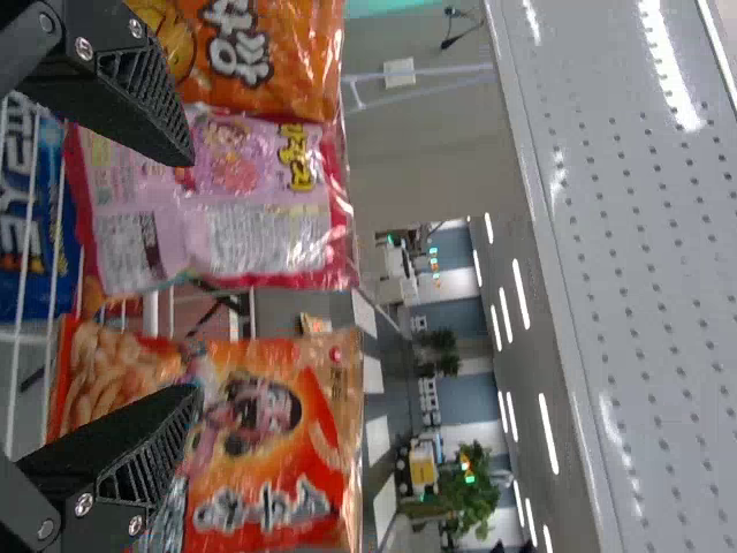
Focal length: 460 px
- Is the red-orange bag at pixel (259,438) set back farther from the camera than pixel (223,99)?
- No.
